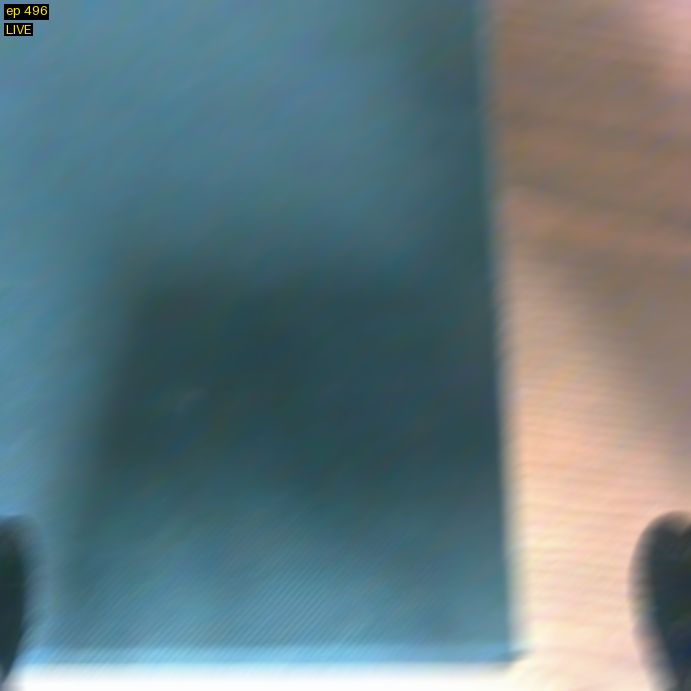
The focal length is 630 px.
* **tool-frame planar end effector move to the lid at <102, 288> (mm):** 50 left, 25 up
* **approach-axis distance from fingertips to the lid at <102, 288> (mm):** 58
